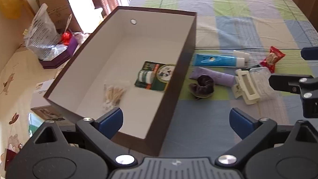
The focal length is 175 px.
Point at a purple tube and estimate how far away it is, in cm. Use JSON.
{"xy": [223, 78], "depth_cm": 41.1}
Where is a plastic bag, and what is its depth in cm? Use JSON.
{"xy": [43, 30], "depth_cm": 87.4}
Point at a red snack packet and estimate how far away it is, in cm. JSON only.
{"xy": [273, 58], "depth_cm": 43.4}
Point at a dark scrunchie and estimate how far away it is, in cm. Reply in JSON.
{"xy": [202, 86], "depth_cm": 38.0}
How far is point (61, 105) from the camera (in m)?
0.336
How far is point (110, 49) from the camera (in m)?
0.504
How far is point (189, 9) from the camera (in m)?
0.661
